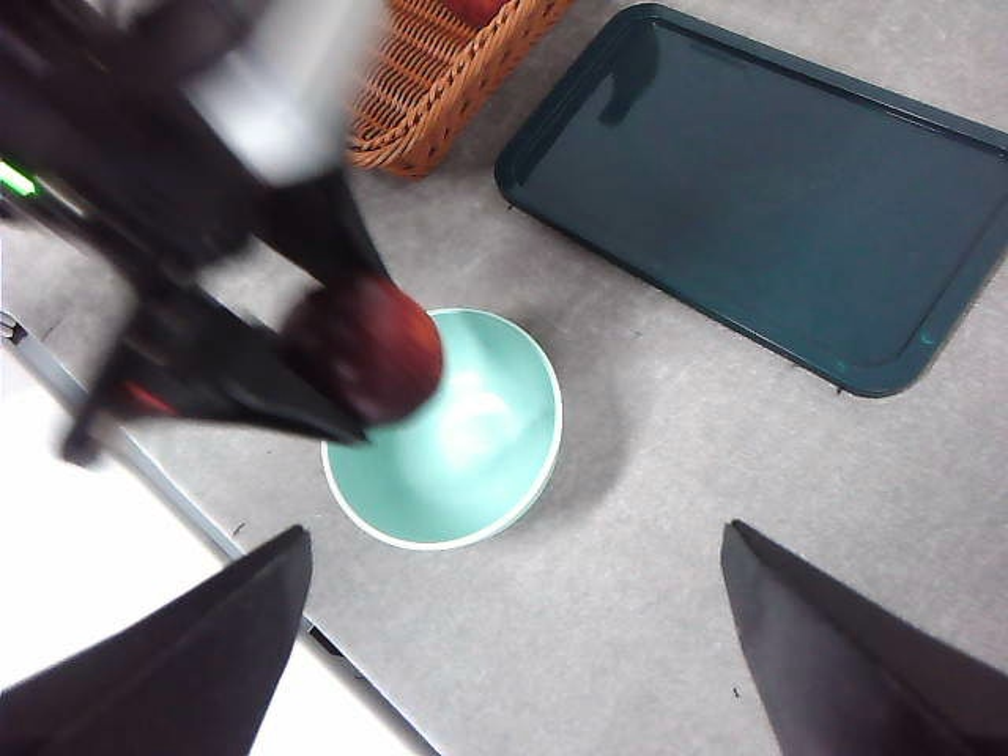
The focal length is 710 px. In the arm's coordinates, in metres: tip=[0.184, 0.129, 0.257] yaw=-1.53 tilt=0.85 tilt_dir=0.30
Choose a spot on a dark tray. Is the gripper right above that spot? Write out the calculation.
Dark tray: pixel (772, 203)
Going straight down, the gripper lands at: (655, 653)
Gap right in the image: about 0.082 m
Gap up in the image: about 0.228 m
Image right, in the arm's axes = (cos(yaw), sin(yaw)) = (cos(-1.53), sin(-1.53)) = (0.041, -0.999)
Image up, in the arm's axes = (-sin(yaw), cos(yaw)) = (0.999, 0.041)
Move = gap right * image right + gap up * image up = 0.082 * (0.041, -0.999) + 0.228 * (0.999, 0.041) = (0.231, -0.073) m
Target = tip + move = (0.184, 0.129) + (0.231, -0.073) = (0.415, 0.056) m
Distance to move = sqrt(0.231^2 + (-0.073)^2) = 0.242 m
Lined up (within 0.02 m)? 0.242 >= 0.02, so no
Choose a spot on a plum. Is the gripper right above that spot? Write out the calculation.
Plum: pixel (364, 345)
Going straight down, the gripper lands at: (655, 653)
Gap right in the image: about -0.068 m
Gap up in the image: about 0.079 m
Image right, in the arm's axes = (cos(yaw), sin(yaw)) = (cos(-1.53), sin(-1.53)) = (0.041, -0.999)
Image up, in the arm's axes = (-sin(yaw), cos(yaw)) = (0.999, 0.041)
Move = gap right * image right + gap up * image up = -0.068 * (0.041, -0.999) + 0.079 * (0.999, 0.041) = (0.076, 0.071) m
Target = tip + move = (0.184, 0.129) + (0.076, 0.071) = (0.260, 0.200) m
Distance to move = sqrt(0.076^2 + 0.071^2) = 0.104 m
Lined up (within 0.02 m)? 0.104 >= 0.02, so no
